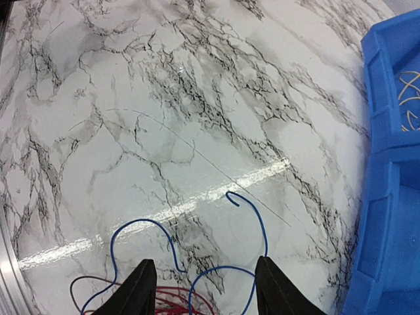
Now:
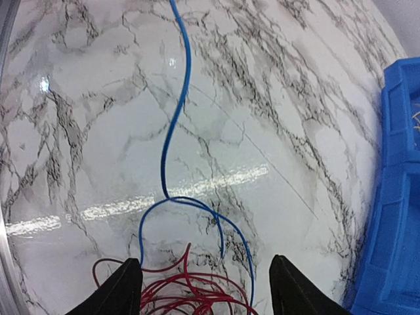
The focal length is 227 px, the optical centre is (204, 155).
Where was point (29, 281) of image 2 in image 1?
[38, 298]
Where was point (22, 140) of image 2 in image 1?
[17, 185]
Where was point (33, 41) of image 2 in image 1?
[14, 98]
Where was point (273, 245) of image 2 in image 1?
[238, 257]
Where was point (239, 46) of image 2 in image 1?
[186, 60]
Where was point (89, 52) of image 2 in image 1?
[56, 100]
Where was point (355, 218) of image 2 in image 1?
[340, 218]
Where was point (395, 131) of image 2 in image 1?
[377, 111]
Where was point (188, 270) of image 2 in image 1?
[157, 284]
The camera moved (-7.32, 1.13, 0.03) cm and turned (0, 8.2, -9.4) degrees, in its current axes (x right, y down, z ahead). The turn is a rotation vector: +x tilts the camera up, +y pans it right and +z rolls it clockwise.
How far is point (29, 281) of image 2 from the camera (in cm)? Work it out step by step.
Same point in image 1: (38, 298)
Lens distortion: too large to triangulate
Depth ~ 13.9 cm
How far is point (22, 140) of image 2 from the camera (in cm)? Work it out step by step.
Same point in image 1: (17, 185)
Lens distortion: too large to triangulate
Depth ~ 16.5 cm
